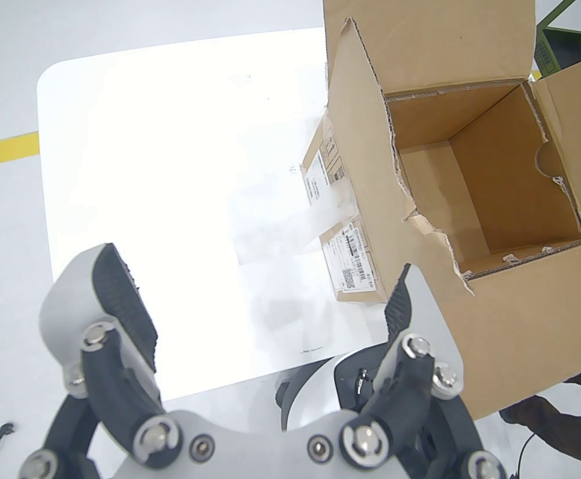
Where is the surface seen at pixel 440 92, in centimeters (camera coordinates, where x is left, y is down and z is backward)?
(-19.2, -18.9, -37.5)

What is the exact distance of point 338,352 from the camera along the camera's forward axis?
17.27 inches

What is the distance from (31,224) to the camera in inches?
36.14

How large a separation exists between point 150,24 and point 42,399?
157.4cm

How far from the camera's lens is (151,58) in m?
0.478

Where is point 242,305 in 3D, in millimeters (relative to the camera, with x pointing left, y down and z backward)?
(74, 103, -420)

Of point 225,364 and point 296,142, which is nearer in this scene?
point 225,364

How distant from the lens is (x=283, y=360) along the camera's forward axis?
41.8 centimetres

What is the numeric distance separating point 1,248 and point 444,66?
138.2 centimetres

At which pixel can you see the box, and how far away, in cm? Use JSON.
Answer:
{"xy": [483, 176], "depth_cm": 49.5}

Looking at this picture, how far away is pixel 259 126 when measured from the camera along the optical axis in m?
0.492

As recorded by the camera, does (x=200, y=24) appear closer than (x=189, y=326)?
No

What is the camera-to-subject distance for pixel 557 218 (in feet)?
1.316

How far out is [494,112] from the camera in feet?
1.471

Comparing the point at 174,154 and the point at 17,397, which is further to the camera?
the point at 17,397

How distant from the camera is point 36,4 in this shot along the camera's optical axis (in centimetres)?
107.6

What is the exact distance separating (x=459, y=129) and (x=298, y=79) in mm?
300

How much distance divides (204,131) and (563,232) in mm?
561
